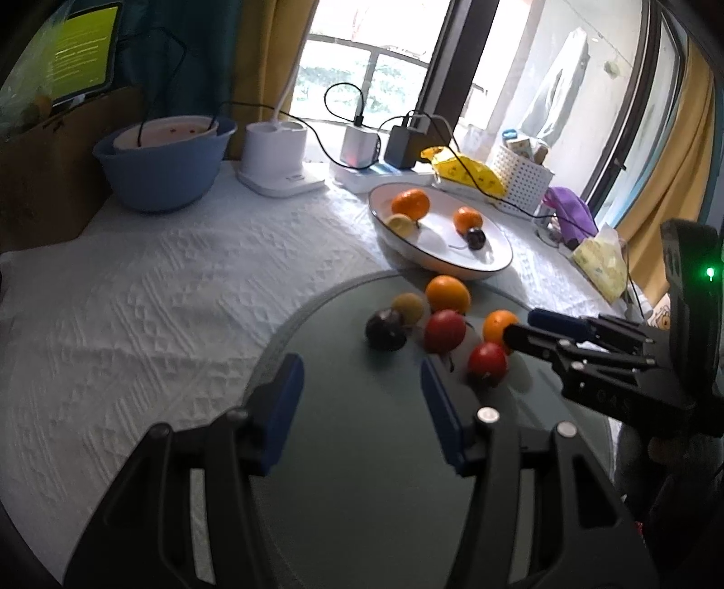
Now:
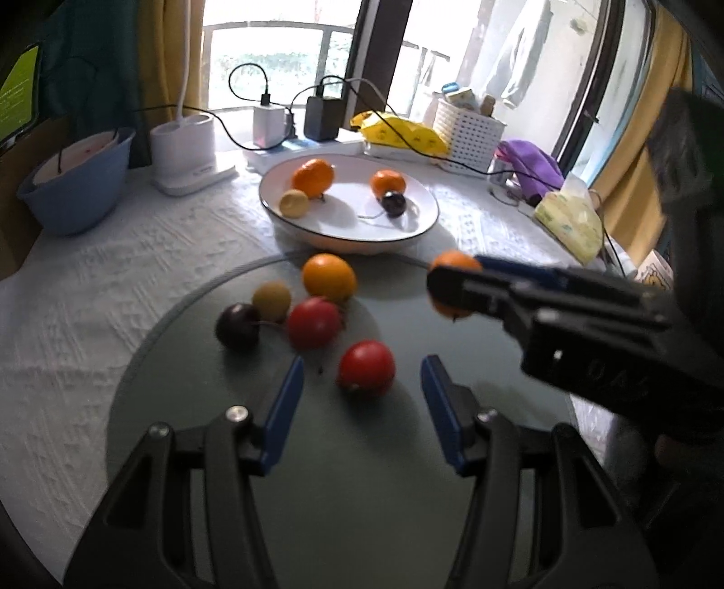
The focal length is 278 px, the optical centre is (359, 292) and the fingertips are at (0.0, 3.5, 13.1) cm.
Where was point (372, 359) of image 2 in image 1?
[495, 358]
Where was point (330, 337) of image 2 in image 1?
[460, 342]
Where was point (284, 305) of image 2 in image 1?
[420, 313]
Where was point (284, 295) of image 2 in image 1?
[419, 305]
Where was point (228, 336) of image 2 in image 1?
[379, 336]
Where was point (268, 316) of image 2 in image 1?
[409, 321]
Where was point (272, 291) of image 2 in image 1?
[410, 301]
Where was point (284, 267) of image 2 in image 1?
[401, 282]
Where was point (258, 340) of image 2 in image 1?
[405, 340]
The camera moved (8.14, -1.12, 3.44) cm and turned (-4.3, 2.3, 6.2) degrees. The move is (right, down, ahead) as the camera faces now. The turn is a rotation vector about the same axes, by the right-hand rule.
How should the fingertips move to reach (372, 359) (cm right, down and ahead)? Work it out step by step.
Same point in image 1: (495, 358)
Lens distortion: too large to triangulate
Estimated depth ~ 13.6 cm
Right of the camera = (x - centre x) * depth / focal length = (372 - 359) * 13.6 / 278 = 0.6 cm
Down from the camera = (y - centre y) * depth / focal length = (359 - 292) * 13.6 / 278 = 3.3 cm
Offset = (right, down, depth) - fingertips = (0.6, 3.3, 13.6) - (0.0, 3.5, 13.1) = (0.6, -0.2, 0.5) cm
Between the fingers? maybe
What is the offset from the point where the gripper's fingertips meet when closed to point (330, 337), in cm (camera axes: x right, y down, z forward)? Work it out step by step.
Same point in image 1: (460, 342)
Lens distortion: small
Without the rotation = (460, 342) rotated by (4.3, -2.3, -6.2) degrees = (450, 310)
Shift in x = 450 - 330 = 120 px
Pixels from centre = 450 - 359 = 91 px
Depth = (focal length * move right - pixels from centre * move ahead) / shift = (278 * 8.14 - 91 * 3.44) / 120 = (2262.92 - 313.04) / 120 = 1949.88 / 120 = 16.2 cm
Right of the camera = (x - centre x) * depth / focal length = (330 - 359) * 16.2 / 278 = -1.7 cm
Down from the camera = (y - centre y) * depth / focal length = (337 - 292) * 16.2 / 278 = 2.6 cm
Offset = (right, down, depth) - fingertips = (-1.7, 2.6, 16.2) - (0.0, 3.5, 13.1) = (-1.7, -0.9, 3.1) cm
Between the fingers? no
